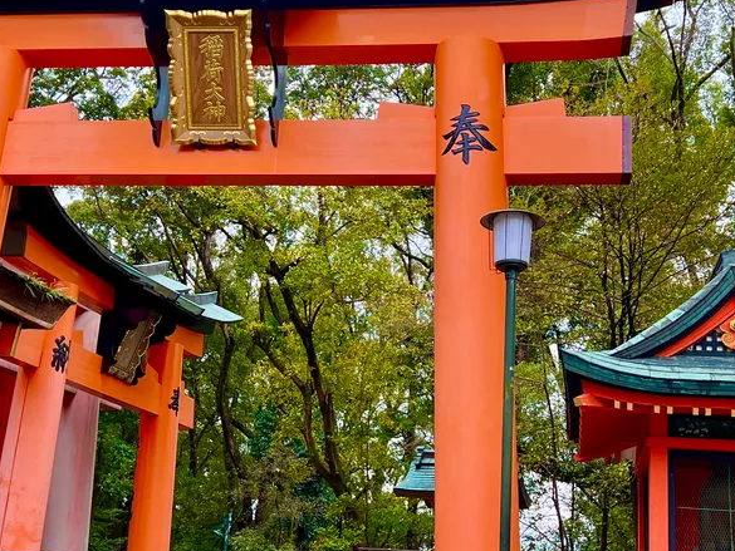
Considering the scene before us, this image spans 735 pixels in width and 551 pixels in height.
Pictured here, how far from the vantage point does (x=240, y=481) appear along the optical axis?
22.5m

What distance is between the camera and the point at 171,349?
1443 cm

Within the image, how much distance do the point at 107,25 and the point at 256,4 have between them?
5.55ft

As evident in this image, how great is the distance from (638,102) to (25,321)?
390 inches

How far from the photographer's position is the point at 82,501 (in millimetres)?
14012

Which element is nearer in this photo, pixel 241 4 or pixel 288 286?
pixel 241 4

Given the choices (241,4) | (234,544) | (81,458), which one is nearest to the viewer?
(241,4)

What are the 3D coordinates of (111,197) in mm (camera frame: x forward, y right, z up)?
(21837, -5715, 1733)

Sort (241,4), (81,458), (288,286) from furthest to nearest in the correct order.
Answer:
1. (288,286)
2. (81,458)
3. (241,4)

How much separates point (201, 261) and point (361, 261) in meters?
6.86

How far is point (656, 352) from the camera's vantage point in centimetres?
767

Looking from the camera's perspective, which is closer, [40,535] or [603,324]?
[40,535]

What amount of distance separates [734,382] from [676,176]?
6.44m

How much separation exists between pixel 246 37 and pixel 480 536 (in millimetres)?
5002

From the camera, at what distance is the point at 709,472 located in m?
7.63

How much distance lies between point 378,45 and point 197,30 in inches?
67.1

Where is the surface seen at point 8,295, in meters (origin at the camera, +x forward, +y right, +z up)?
(6.64, -2.43, -0.14)

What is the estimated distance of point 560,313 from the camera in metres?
15.6

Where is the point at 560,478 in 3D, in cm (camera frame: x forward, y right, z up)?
(1544, 315, -331)

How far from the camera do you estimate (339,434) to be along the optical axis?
17.8 metres

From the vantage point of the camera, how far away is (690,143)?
13987 mm

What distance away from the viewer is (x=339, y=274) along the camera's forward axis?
52.8ft
